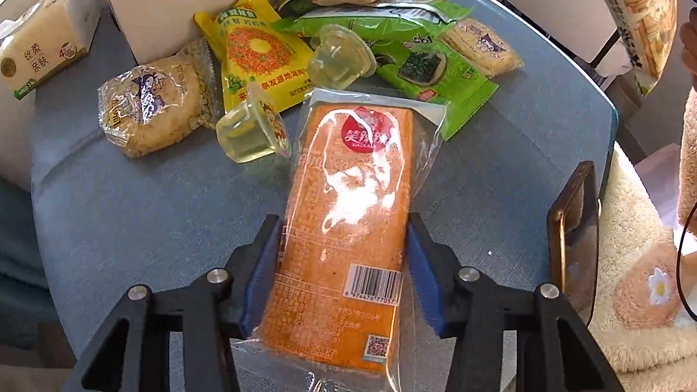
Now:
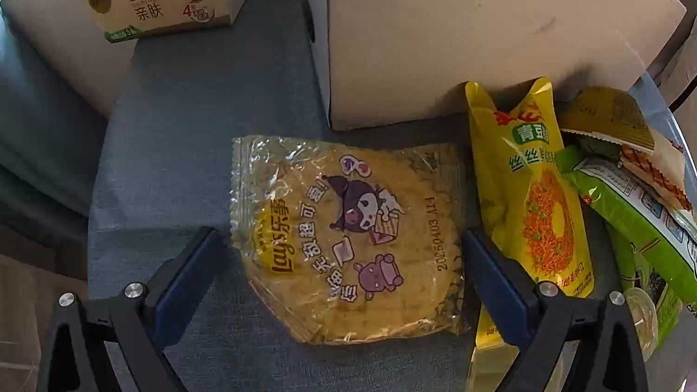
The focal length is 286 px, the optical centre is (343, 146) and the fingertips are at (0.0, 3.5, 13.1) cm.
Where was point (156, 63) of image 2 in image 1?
[51, 93]
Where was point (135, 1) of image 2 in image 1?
[30, 59]
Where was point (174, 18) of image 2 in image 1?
[55, 61]
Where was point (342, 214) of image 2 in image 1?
[139, 90]
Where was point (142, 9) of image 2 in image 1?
[35, 64]
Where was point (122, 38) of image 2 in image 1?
[26, 91]
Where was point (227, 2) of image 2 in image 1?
[82, 39]
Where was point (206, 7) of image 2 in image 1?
[71, 46]
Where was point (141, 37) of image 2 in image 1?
[37, 86]
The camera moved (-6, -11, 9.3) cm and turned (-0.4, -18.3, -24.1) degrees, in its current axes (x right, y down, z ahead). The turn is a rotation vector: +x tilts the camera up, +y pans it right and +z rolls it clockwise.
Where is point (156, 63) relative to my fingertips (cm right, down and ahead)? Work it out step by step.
Match in image 1: (51, 93)
Lens distortion: too large to triangulate
Estimated depth ≈ 16.7 cm
Right of the camera ≈ -13.5 cm
Down from the camera ≈ -6.0 cm
From the fingertips = (right, down, depth) − fingertips = (-13.5, -6.0, 16.7) − (0.0, 3.5, 13.1) = (-13.5, -9.5, 3.6) cm
If I closed now, would that point be between the fingertips? no
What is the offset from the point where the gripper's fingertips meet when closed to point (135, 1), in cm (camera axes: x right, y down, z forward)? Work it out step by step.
Match in image 1: (30, 59)
Lens distortion: too large to triangulate
Estimated depth ≈ 14.7 cm
Right of the camera ≈ -15.2 cm
Down from the camera ≈ -10.7 cm
From the fingertips = (right, down, depth) − fingertips = (-15.2, -10.7, 14.7) − (0.0, 3.5, 13.1) = (-15.2, -14.2, 1.6) cm
If I closed now, would that point be between the fingertips? no
